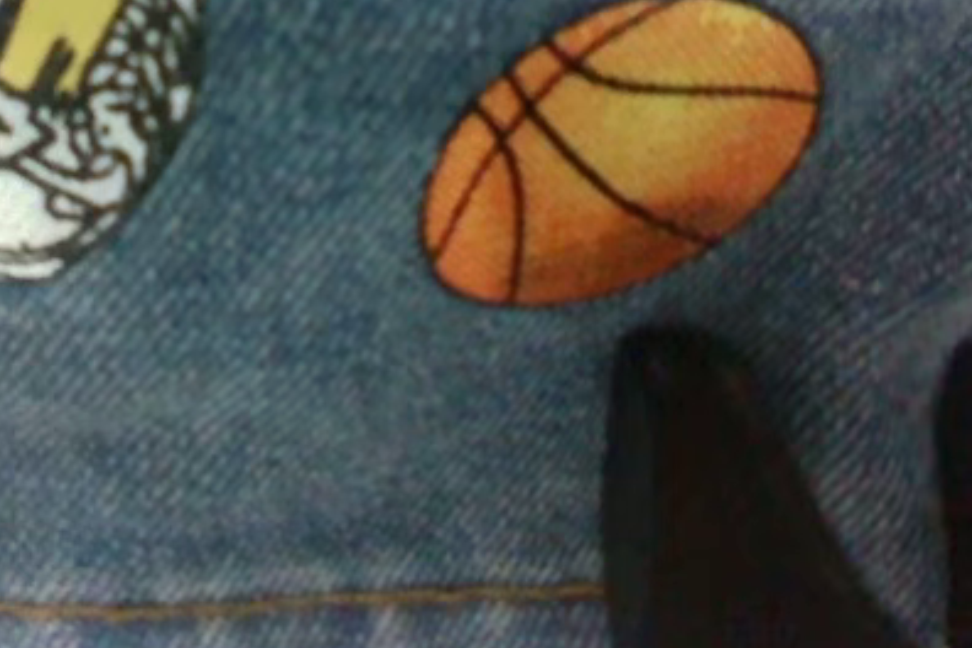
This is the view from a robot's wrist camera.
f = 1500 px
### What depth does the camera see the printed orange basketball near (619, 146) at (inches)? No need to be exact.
Along the camera's viewing axis, the printed orange basketball near (619, 146) is 4 in out.

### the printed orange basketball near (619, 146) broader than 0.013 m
yes

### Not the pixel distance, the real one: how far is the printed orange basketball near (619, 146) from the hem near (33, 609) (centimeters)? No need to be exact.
The segment joining the printed orange basketball near (619, 146) and the hem near (33, 609) has a length of 6 cm.

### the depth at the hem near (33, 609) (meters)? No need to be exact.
From where the picture was taken, the hem near (33, 609) is about 0.12 m away.

